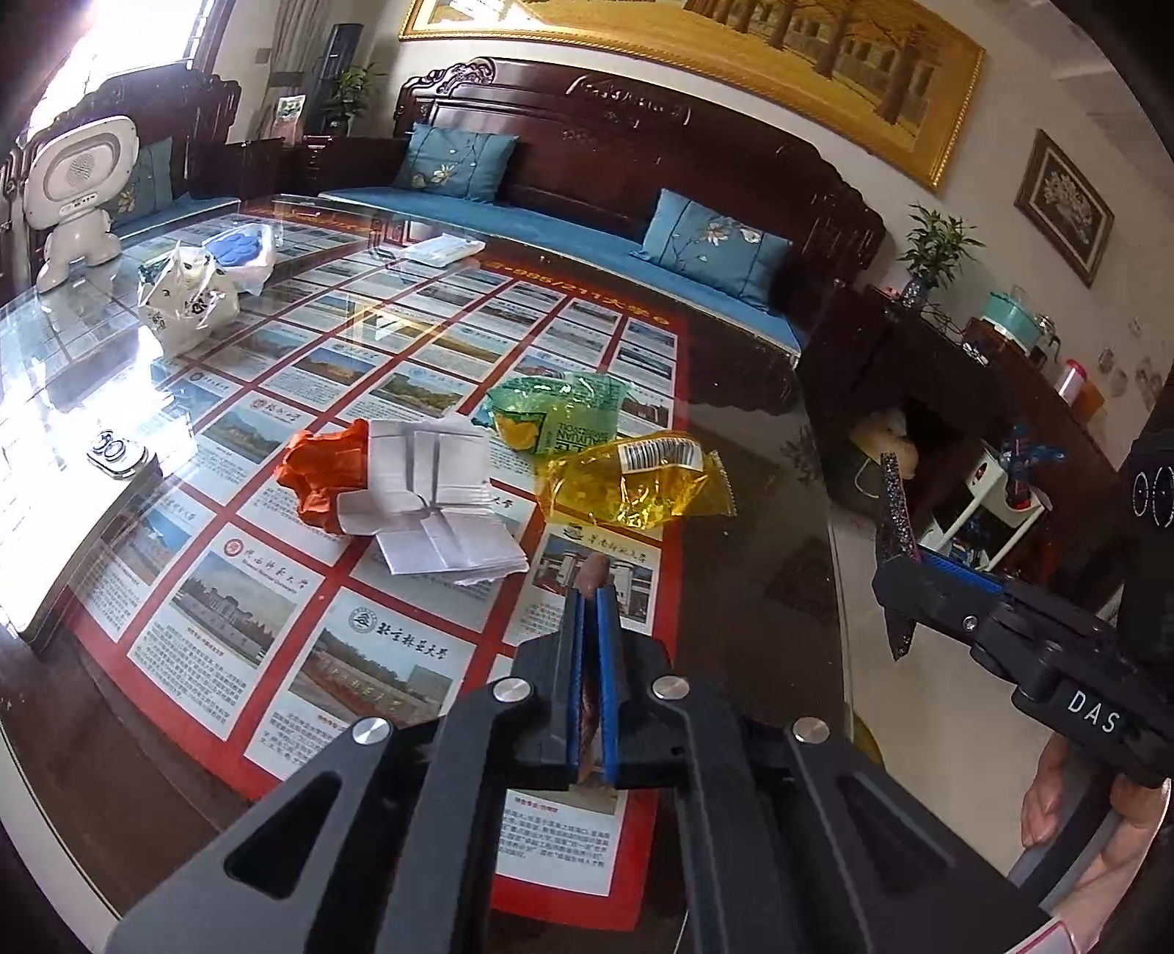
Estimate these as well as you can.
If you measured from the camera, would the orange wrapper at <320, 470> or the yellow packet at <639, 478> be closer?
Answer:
the orange wrapper
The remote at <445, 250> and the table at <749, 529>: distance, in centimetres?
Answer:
54.8 cm
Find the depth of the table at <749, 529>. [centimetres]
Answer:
32.5 cm
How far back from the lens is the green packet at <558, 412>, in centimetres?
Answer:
29.5 cm
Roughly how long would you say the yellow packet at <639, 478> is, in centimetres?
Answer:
11.5 cm
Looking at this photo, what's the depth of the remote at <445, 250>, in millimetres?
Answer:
558 mm
